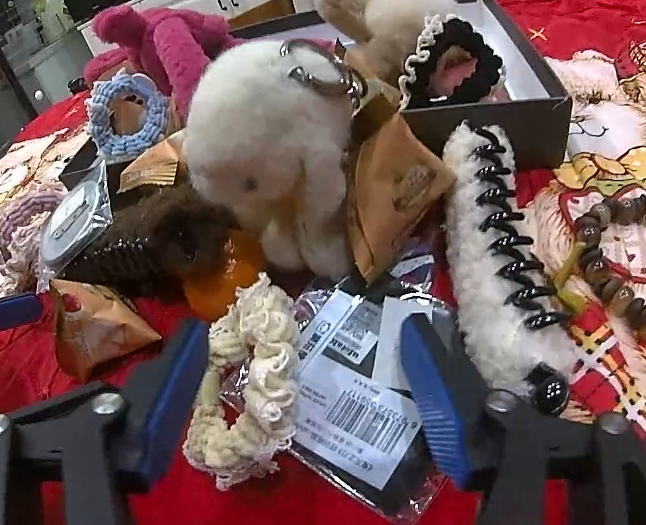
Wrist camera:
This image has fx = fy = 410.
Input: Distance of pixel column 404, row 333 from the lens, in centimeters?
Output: Approximately 12.1 cm
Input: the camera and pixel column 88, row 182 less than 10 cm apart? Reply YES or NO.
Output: NO
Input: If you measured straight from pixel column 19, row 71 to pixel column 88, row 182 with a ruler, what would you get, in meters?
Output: Approximately 2.019 m
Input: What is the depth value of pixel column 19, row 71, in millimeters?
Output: Approximately 1420 mm
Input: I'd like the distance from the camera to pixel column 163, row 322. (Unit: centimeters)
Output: Approximately 17.9 cm
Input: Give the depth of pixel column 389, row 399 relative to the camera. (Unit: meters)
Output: Approximately 0.123 m
